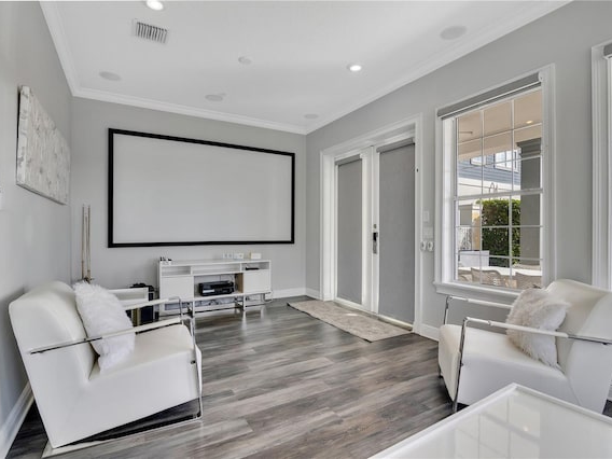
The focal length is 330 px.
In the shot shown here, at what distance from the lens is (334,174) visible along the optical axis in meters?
5.45

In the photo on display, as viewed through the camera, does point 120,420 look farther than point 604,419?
Yes

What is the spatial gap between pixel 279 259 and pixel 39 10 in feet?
13.4

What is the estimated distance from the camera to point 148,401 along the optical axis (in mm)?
1982

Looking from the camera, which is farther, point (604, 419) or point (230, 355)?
point (230, 355)

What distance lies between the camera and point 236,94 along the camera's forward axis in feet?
14.3

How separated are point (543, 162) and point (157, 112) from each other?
15.1 ft

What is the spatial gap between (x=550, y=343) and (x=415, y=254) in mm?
1844

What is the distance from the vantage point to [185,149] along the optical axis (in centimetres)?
480

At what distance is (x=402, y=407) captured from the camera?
2199 millimetres

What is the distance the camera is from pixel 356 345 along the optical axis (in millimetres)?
3381

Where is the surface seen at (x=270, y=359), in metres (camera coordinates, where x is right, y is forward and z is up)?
(-0.32, 3.03, -1.19)

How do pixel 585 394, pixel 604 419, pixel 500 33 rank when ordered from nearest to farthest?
pixel 604 419, pixel 585 394, pixel 500 33

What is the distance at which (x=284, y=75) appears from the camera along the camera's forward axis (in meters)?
3.85

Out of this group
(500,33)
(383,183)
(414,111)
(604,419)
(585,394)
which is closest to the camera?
(604,419)

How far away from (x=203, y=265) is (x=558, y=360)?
13.0 ft

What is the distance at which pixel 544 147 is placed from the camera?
2.62 metres

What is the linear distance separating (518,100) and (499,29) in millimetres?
631

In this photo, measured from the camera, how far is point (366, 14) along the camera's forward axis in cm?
274

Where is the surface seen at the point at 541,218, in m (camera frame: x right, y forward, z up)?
(1.93, 2.71, 0.09)

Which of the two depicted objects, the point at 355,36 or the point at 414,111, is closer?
the point at 355,36

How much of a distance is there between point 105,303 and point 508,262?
320cm

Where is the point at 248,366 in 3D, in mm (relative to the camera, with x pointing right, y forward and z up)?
(-497, 2863, -1187)
